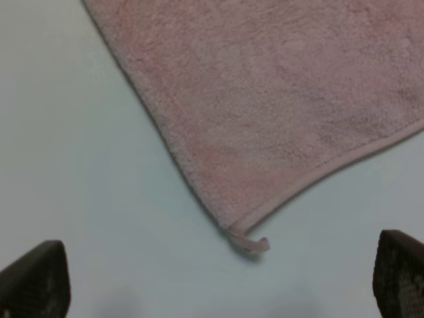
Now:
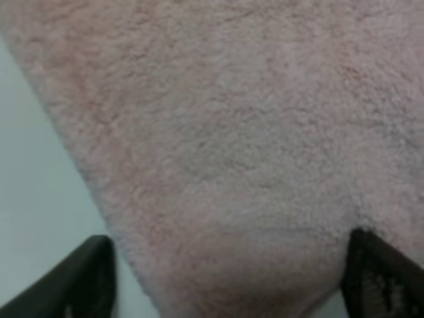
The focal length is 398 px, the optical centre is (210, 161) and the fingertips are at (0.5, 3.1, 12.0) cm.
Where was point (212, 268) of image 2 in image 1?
[223, 169]
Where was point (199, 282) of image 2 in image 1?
[216, 175]
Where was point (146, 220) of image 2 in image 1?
[190, 144]
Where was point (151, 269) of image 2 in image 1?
[194, 167]
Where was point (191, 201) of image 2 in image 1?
[212, 136]
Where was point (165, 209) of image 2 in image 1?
[199, 139]
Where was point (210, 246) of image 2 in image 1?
[222, 158]
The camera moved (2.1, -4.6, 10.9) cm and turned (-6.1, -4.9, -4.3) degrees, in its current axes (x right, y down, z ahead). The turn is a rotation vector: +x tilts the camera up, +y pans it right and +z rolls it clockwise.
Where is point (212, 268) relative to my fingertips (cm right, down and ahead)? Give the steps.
In image 1: (223, 169)
Lens distortion: small
Corrected for the turn = (223, 169) rotated by (6.1, 4.9, 4.3) degrees = (258, 129)
Shift in y = 129 - 268 = -139 px
Pixels from centre = 129 - 161 = -32 px
Depth = (focal length · move down - pixels from centre · move ahead) / shift = (398 · (-4.6) - (-32) · 10.9) / (-139) = (-1830.8 - (-348.8)) / (-139) = -1482 / (-139) = 10.7 cm
Right of the camera = (x - centre x) · depth / focal length = (212 - 210) · 10.7 / 398 = 0.1 cm
Down from the camera = (y - centre y) · depth / focal length = (268 - 161) · 10.7 / 398 = 2.9 cm
From the fingertips = (right, down, depth) - fingertips = (0.1, 2.9, 10.7) - (0.5, 3.1, 12.0) = (-0.4, -0.2, -1.3) cm
Would the fingertips close on that exact spot? yes
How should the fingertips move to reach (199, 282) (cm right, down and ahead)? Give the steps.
In image 1: (216, 175)
Lens distortion: small
Corrected for the turn = (216, 175) rotated by (6.1, 4.9, 4.3) degrees = (251, 134)
Shift in y = 134 - 282 = -148 px
Pixels from centre = 134 - 161 = -27 px
Depth = (focal length · move down - pixels from centre · move ahead) / shift = (398 · (-4.6) - (-27) · 10.9) / (-148) = (-1830.8 - (-294.3)) / (-148) = -1536.5 / (-148) = 10.4 cm
Right of the camera = (x - centre x) · depth / focal length = (199 - 210) · 10.4 / 398 = -0.3 cm
Down from the camera = (y - centre y) · depth / focal length = (282 - 161) · 10.4 / 398 = 3.2 cm
From the fingertips = (right, down, depth) - fingertips = (-0.3, 3.2, 10.4) - (0.5, 3.1, 12.0) = (-0.8, 0.1, -1.6) cm
Would the fingertips close on that exact spot? yes
